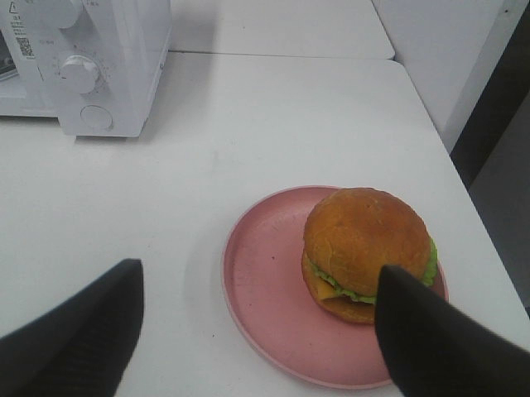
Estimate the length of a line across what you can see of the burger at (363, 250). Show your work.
Actual size ≈ 10.9 cm
Edge pixels: (307, 286), (418, 216)
Size in pixels = sqrt((418 - 307)^2 + (286 - 216)^2) = 131 px
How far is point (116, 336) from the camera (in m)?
0.10
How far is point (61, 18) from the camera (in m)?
0.39
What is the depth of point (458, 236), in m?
0.45
